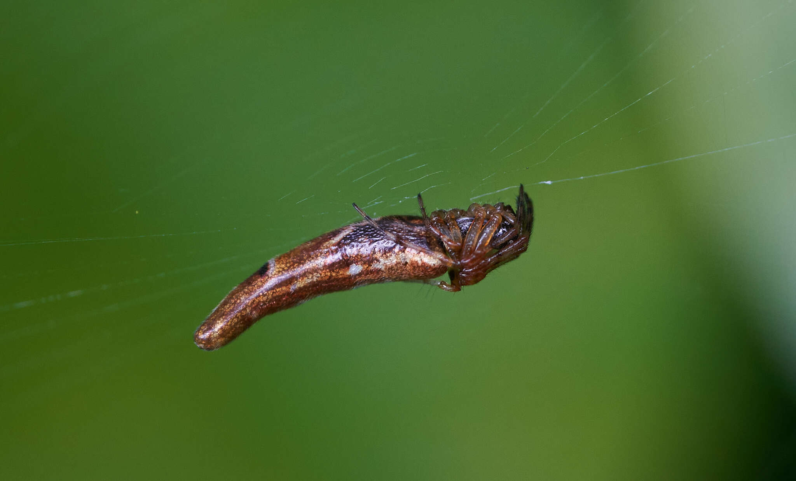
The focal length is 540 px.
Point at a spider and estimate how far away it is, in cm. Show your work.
Location: (377, 261)
Endpoints: (196, 330), (533, 216)
Apparent size = sqrt((533 - 196)**2 + (330 - 216)**2) = 356 px
Actual size ~ 1.4 cm
Distance from the camera = focal length * actual size / apparent size = 540 * 1.4 / 356 = 2.1 cm
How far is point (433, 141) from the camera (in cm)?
3.1
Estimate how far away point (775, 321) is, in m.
0.031
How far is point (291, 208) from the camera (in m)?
0.031
